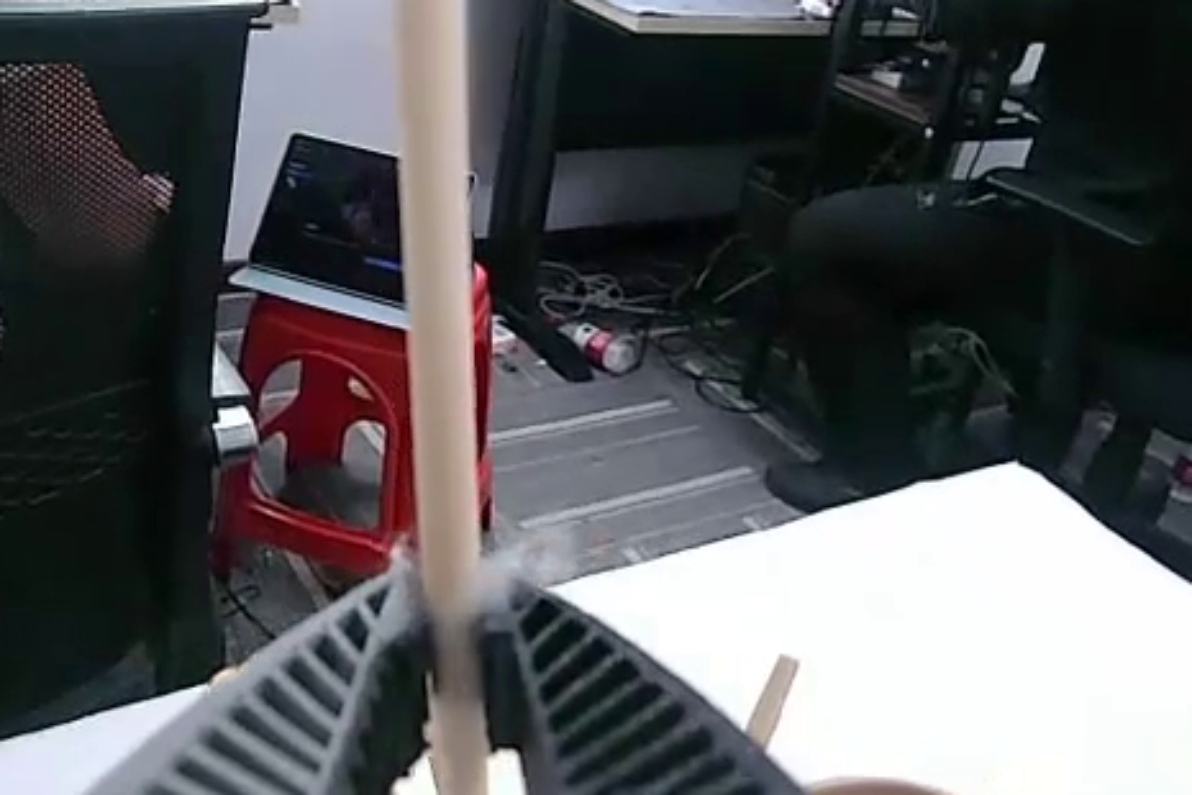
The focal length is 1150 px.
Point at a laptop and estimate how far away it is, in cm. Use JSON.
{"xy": [326, 252], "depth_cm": 141.3}
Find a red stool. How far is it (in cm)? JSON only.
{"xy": [355, 365], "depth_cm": 140.7}
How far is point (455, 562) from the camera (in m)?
0.124
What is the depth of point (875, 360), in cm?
175.3
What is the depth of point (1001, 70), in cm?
175.8
